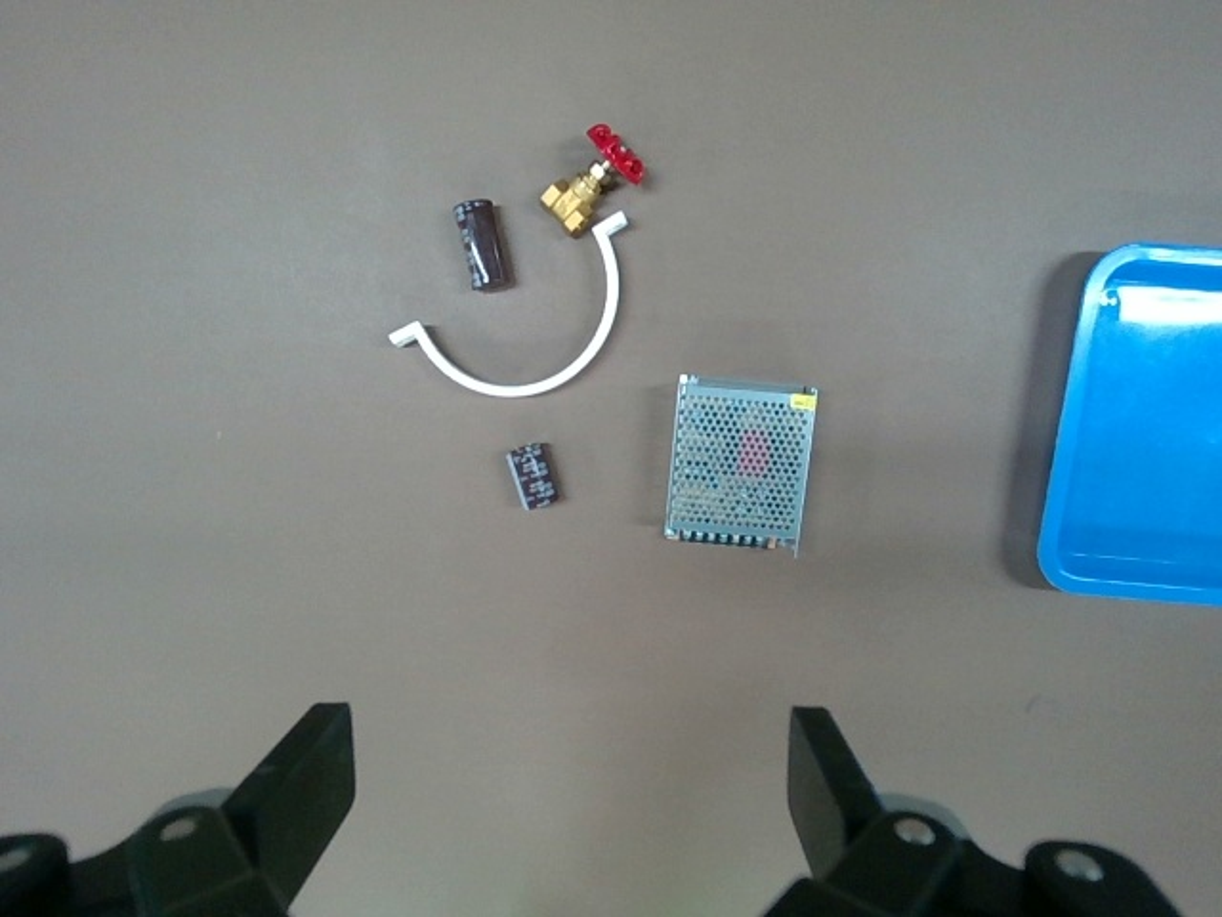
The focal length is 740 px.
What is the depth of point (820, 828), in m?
0.128
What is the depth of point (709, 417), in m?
0.545
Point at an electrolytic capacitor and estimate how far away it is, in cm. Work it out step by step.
Location: (472, 214)
Edges: (471, 201), (494, 290)
Size in pixels = √((494 − 471)² + (290 − 201)²) = 92 px
True size ≈ 6.5 cm
Distance from the camera = focal length × true size / size in pixels = 740 × 6.5 / 92 = 52.3 cm
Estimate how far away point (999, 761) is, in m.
0.626
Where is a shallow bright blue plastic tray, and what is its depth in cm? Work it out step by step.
Location: (1131, 530)
Edges: (1130, 245), (1130, 597)
Size in pixels = 597 − 245 = 352 px
True size ≈ 26.3 cm
Distance from the camera = focal length × true size / size in pixels = 740 × 26.3 / 352 = 55.3 cm
